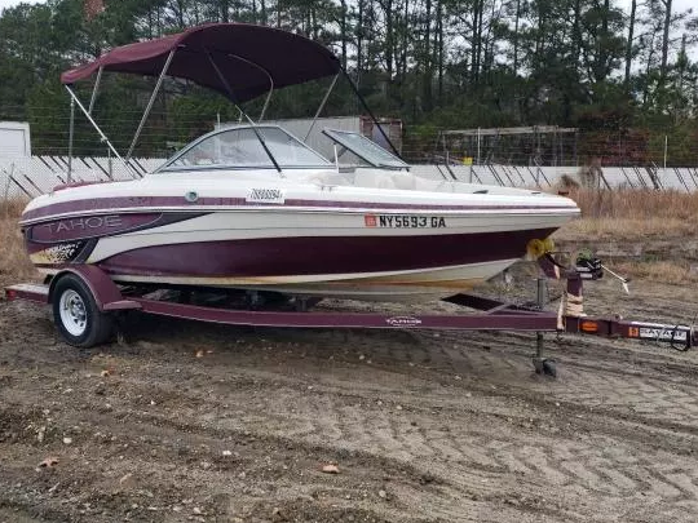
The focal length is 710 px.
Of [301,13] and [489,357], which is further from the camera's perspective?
[301,13]

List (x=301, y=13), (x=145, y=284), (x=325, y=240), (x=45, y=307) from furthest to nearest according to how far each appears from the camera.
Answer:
1. (x=301, y=13)
2. (x=45, y=307)
3. (x=145, y=284)
4. (x=325, y=240)

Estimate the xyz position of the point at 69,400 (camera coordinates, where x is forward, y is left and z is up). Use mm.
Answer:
(4654, 1810, -904)

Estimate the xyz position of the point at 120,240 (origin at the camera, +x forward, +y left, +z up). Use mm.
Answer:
(5982, 1895, 171)

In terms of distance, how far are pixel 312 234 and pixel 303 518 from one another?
2.30 metres

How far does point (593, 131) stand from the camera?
33.0 meters

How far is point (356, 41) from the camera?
130 feet

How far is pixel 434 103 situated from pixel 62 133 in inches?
836

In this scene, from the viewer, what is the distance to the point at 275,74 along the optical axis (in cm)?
731

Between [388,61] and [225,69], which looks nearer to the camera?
[225,69]

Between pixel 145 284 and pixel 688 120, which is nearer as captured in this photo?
pixel 145 284

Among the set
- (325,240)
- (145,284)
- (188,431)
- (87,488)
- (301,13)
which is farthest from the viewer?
(301,13)

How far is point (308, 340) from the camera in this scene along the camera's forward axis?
6.23 m

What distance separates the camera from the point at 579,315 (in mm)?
4761

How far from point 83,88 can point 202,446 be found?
628 cm

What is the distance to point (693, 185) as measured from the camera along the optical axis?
23.1 metres

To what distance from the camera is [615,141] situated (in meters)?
31.1

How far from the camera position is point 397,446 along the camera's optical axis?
390 cm

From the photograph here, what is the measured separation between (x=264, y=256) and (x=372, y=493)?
93.6 inches

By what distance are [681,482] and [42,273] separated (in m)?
5.78

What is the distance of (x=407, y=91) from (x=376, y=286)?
3529cm

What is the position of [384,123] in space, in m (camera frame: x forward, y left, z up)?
(21.00, -1.05, 4.07)

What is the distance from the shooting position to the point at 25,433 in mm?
4119
